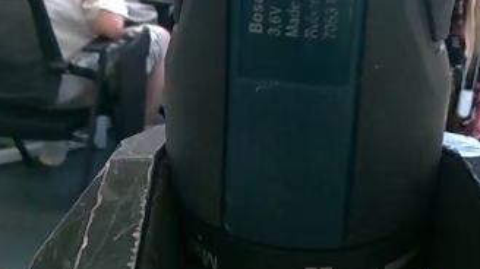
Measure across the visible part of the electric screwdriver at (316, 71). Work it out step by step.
True size ≈ 3.5 cm
Endpoints: (168, 69), (449, 74)
Size in pixels = √((449 - 168)² + (74 - 69)²) = 281 px
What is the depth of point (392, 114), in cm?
6.7
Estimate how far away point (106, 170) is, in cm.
7.7
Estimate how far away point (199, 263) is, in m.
0.078
